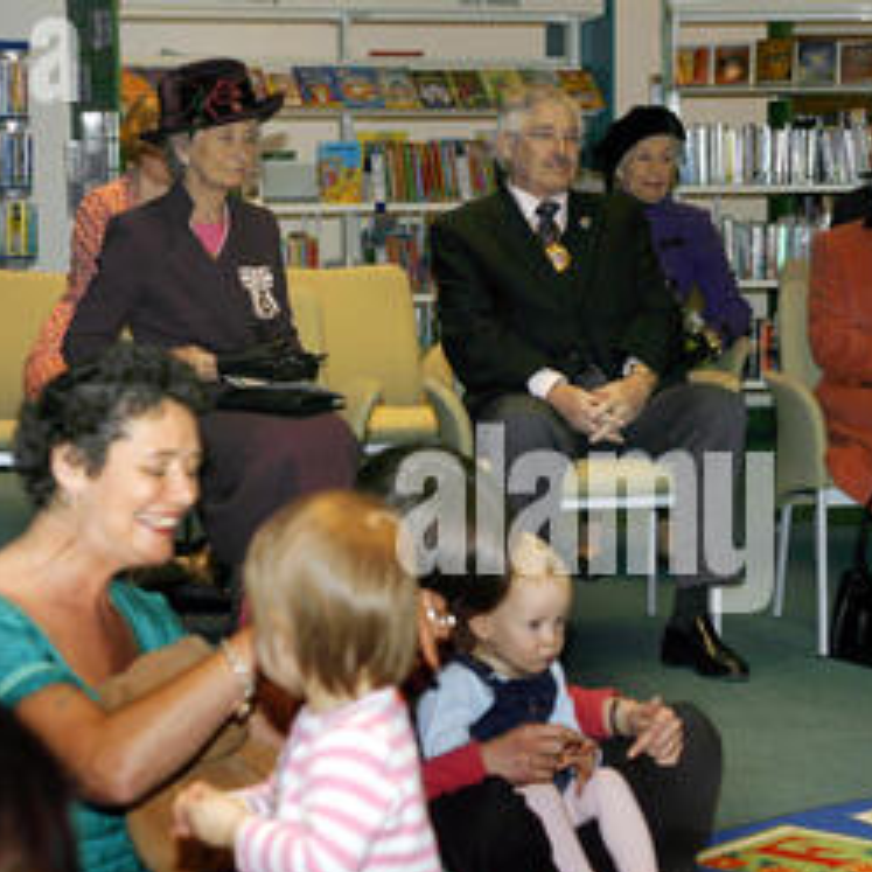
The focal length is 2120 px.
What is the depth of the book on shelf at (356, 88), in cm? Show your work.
Endpoints: (338, 88), (382, 88)
True size: about 21.1 cm
Apparent size = 382 - 338 = 44 px
Distance = focal length * true size / apparent size = 2120 * 21.1 / 44 = 1016.6 cm
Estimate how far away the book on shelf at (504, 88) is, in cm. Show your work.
Endpoints: (483, 88), (523, 88)
True size: about 19.7 cm
Apparent size = 523 - 483 = 40 px
Distance = focal length * true size / apparent size = 2120 * 19.7 / 40 = 1044.1 cm
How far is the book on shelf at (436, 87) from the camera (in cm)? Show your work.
Endpoints: (414, 90), (453, 90)
True size: about 19.2 cm
Apparent size = 453 - 414 = 39 px
Distance = focal length * true size / apparent size = 2120 * 19.2 / 39 = 1043.7 cm
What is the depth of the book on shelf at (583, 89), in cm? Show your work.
Endpoints: (564, 70), (604, 108)
True size: about 26.6 cm
Apparent size = sqrt((604 - 564)^2 + (108 - 70)^2) = 55 px
Distance = focal length * true size / apparent size = 2120 * 26.6 / 55 = 1025.3 cm
